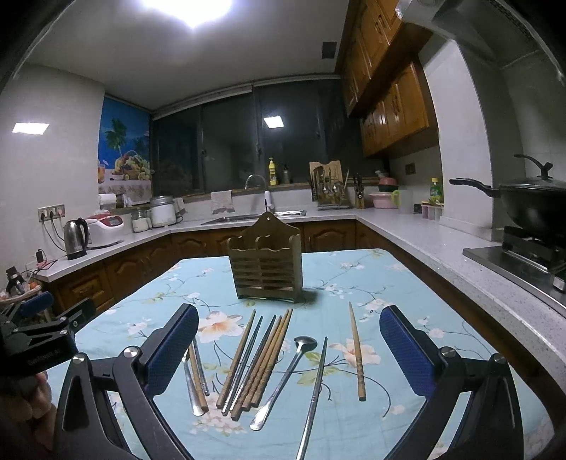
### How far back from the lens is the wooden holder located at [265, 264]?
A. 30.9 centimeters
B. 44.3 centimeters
B

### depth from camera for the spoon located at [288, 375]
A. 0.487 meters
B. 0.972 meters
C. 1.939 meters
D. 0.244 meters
D

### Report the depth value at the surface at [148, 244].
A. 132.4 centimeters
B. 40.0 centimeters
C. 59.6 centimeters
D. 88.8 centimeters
A

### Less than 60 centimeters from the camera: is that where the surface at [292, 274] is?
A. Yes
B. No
A

